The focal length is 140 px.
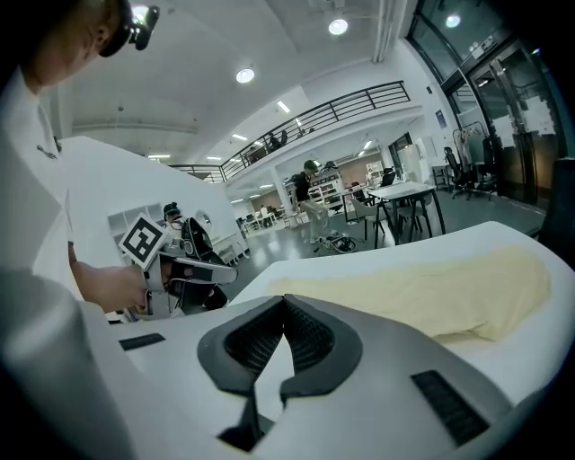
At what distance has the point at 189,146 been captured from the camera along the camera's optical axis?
5.816 metres

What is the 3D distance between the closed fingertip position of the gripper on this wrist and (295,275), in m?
0.495

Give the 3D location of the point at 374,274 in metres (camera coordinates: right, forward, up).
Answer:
(0.295, 0.390, -0.152)

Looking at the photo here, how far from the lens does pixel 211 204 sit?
325.3 cm

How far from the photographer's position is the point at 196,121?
14.486ft

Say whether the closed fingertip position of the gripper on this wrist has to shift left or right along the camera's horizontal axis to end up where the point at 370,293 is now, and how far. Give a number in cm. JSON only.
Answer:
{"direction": "right", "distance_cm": 24.9}

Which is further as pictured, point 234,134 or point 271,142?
point 234,134

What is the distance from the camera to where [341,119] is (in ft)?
10.946

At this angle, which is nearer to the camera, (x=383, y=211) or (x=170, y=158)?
(x=383, y=211)

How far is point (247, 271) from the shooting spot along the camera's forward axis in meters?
2.717

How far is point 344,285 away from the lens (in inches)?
15.93

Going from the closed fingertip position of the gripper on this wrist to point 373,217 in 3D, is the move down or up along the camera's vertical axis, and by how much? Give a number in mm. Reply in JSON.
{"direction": "up", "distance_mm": 197}

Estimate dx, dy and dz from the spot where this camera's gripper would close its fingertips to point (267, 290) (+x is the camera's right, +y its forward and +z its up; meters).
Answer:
(-0.066, 0.419, -0.202)

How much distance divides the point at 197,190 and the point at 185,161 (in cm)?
630.6

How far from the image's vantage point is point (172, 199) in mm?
2268

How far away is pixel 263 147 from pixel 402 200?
16.970 feet

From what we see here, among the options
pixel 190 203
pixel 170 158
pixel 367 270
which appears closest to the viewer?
pixel 367 270

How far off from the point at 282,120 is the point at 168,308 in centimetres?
868.7

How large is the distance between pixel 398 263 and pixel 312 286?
31.5 centimetres

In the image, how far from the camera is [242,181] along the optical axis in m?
5.434

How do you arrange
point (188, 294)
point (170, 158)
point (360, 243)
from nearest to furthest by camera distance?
point (188, 294)
point (360, 243)
point (170, 158)

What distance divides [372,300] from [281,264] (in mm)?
495

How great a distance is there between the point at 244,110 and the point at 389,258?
6.871 metres

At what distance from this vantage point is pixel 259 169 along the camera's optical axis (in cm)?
498.8

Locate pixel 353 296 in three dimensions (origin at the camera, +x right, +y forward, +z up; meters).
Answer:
(0.198, 0.345, -0.196)

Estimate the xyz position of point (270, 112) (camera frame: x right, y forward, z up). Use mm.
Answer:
(-714, 5577, 5822)

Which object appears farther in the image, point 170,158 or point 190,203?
point 170,158
